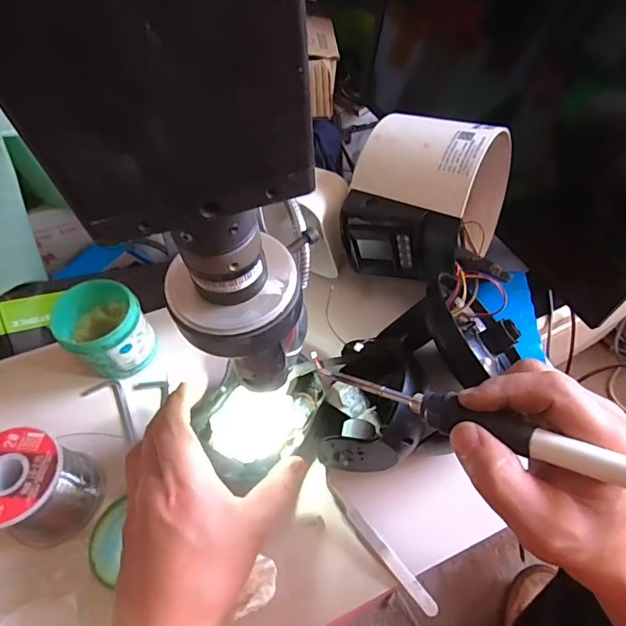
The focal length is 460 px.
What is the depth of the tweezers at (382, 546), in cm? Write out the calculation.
Opposite edges: (325, 481), (437, 615)
Real span across the line of sight ~ 12.8 cm
Span in the image = sqrt((437 - 325)**2 + (615 - 481)**2) = 175 px
Depth = focal length * real span / span in the image = 460 * 12.8 / 175 = 33.6 cm
